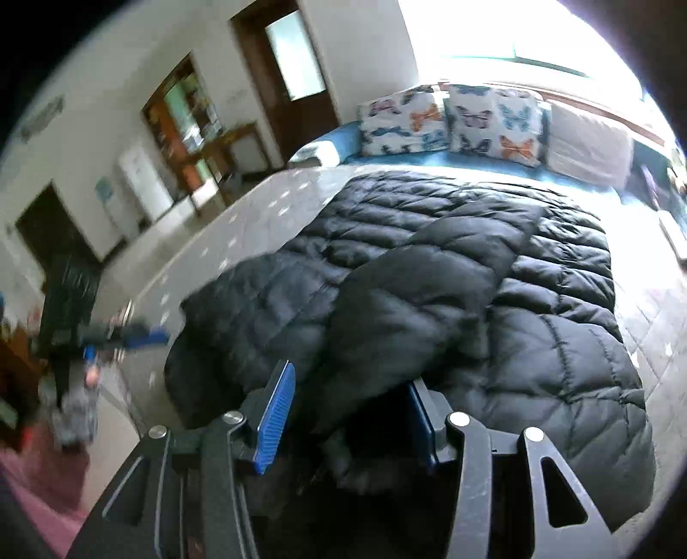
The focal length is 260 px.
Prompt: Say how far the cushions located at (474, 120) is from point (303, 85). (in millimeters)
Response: about 1925 mm

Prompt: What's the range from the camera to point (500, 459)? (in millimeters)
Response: about 60 mm

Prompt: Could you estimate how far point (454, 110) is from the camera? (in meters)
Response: about 1.292 m

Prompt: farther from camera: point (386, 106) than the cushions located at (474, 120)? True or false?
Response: true

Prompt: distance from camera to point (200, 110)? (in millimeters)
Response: about 2597 mm

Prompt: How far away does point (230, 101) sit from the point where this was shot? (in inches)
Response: about 92.2 in

